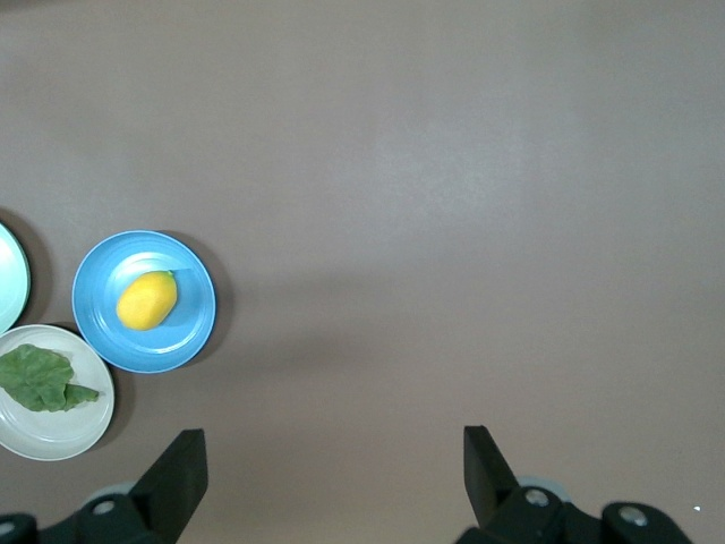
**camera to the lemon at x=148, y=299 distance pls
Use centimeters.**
Approximately 54.2 centimeters.

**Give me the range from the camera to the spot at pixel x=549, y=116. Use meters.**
About 0.565 meters.

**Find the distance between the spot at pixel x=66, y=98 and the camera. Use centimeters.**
Roughly 58.5 centimeters from the viewpoint.

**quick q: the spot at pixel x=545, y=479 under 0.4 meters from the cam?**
no

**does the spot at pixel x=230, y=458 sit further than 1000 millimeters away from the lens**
no

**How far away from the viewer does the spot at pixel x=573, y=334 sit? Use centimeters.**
Around 58.9 centimeters.

